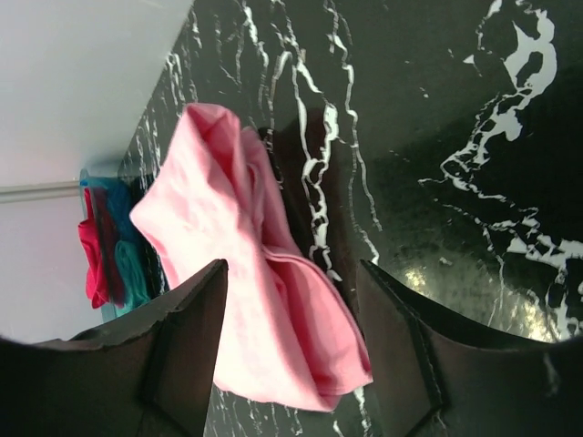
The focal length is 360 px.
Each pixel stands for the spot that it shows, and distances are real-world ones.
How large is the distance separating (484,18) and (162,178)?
0.245 metres

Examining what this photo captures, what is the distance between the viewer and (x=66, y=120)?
0.520 meters

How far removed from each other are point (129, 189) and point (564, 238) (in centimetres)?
72.9

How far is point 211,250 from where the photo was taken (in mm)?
273

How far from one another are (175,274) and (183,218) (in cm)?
9.3

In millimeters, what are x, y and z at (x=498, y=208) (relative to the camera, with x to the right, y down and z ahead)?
(80, -6, 139)

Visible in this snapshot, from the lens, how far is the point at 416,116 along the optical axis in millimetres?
162

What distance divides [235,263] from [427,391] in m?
0.188

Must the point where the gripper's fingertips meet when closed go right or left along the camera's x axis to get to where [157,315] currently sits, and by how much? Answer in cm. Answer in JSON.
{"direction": "left", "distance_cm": 3.3}

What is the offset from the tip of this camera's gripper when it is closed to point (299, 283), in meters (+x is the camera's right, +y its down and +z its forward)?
(0.005, 0.022, 0.094)

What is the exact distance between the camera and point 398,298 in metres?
0.100

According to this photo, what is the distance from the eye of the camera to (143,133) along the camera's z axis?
0.574 metres

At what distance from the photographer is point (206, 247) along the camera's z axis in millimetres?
278

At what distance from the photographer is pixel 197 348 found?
10.4 cm

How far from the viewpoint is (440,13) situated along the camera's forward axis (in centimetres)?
14.6

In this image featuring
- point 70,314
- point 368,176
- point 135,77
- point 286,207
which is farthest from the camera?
point 70,314

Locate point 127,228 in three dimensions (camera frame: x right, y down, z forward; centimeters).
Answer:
(-31.9, 1.1, 67.8)

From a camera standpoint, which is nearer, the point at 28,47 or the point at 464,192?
the point at 464,192

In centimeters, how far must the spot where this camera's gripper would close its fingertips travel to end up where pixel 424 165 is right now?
7.7

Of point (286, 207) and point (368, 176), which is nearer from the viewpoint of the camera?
point (368, 176)

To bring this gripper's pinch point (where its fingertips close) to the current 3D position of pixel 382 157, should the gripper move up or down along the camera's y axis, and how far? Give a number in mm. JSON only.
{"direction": "up", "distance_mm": 53}

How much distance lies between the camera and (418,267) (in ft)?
0.571

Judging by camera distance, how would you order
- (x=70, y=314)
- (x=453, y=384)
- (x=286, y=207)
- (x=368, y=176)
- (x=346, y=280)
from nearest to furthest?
(x=453, y=384) → (x=368, y=176) → (x=346, y=280) → (x=286, y=207) → (x=70, y=314)

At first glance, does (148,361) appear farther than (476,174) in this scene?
No

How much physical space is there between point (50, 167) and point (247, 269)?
2.136 feet

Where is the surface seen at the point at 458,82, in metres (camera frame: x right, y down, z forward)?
(0.067, -0.057, 0.144)

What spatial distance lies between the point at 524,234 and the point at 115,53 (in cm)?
43.2
